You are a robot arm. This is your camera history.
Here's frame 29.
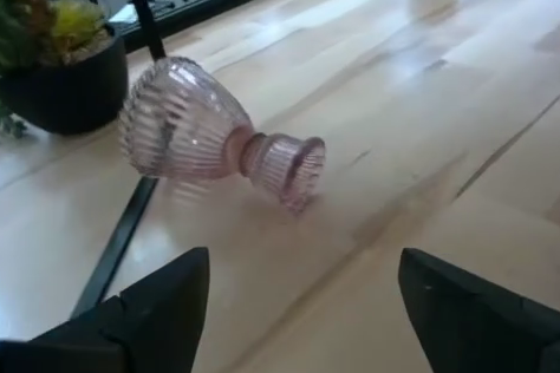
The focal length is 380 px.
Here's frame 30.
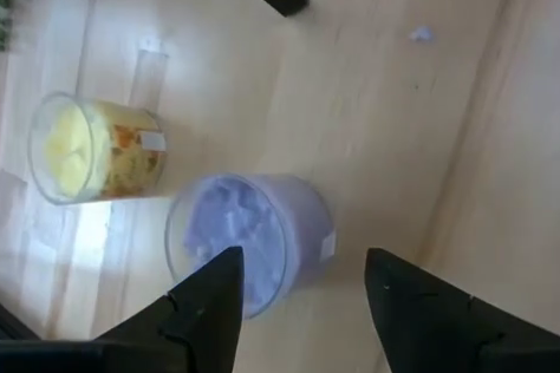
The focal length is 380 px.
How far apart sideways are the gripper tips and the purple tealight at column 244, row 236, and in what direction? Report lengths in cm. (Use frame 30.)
2 to the left

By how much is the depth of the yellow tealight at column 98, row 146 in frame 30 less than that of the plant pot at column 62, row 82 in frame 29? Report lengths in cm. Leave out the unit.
9

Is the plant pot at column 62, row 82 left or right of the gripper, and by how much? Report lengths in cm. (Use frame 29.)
15 to the left

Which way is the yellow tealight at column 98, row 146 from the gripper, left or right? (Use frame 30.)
left

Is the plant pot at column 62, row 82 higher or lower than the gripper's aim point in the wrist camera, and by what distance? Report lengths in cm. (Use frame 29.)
4 up

